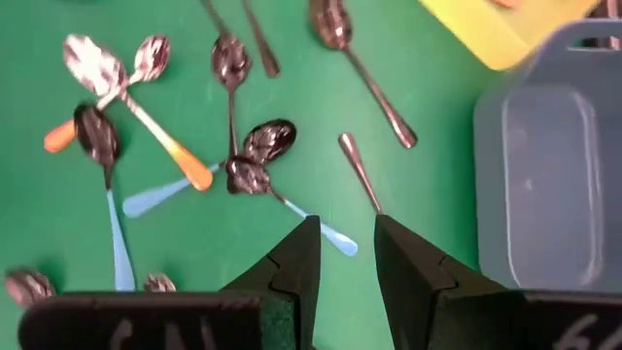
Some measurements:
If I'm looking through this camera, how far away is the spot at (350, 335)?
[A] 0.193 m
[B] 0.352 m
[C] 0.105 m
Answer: [B]
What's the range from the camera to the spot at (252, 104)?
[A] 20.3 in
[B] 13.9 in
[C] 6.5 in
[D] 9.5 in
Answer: [B]
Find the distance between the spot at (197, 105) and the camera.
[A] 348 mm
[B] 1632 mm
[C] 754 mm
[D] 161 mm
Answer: [A]
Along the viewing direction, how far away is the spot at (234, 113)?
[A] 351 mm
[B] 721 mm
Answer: [A]
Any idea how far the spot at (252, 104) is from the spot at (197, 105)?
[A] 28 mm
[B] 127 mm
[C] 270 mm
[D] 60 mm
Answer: [D]
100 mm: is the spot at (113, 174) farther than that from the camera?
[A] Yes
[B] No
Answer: [A]
